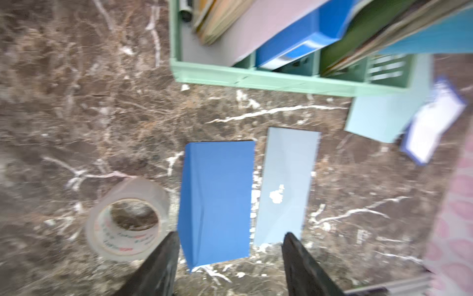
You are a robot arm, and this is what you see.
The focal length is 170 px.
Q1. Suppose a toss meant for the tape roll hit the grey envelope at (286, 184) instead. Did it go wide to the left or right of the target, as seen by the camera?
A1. Right

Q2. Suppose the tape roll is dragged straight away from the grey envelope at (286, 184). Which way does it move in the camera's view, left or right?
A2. Left

